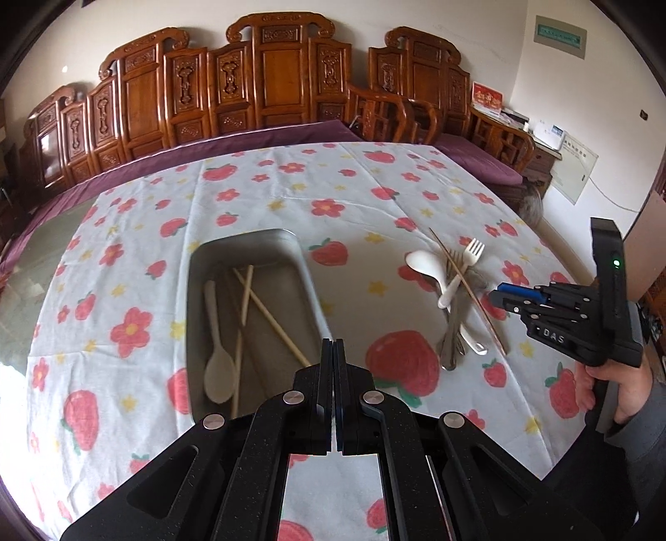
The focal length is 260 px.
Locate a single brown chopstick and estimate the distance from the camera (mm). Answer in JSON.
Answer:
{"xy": [467, 286], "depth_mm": 296}

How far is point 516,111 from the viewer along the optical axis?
118.2cm

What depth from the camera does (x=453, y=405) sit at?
8.36 inches

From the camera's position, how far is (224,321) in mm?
253

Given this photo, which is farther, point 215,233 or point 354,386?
point 215,233

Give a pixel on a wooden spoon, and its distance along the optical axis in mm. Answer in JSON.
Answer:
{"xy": [217, 358], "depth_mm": 221}

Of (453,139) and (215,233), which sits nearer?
(215,233)

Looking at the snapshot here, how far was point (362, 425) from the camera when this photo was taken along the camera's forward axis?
0.235 ft

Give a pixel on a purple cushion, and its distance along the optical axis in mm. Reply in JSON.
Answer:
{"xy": [267, 140], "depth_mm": 891}

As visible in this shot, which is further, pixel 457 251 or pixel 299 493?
pixel 457 251

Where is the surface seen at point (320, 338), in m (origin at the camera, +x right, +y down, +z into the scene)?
(-0.013, 0.056, 0.254)

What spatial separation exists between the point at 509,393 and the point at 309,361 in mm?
226

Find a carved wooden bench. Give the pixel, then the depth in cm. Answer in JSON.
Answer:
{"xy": [271, 83], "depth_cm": 89.9}

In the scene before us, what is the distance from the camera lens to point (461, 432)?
0.06 metres

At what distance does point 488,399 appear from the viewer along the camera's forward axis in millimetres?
214

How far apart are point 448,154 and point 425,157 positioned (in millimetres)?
391

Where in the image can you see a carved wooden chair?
(416, 104)

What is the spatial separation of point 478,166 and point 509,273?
0.78m

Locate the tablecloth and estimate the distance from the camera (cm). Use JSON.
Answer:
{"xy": [258, 196], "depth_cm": 41.6}

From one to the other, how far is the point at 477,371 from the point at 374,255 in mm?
196

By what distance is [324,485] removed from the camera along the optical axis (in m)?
0.16

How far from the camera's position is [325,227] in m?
0.37

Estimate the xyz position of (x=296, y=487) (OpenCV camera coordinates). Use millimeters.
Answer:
(-30, 168, 159)
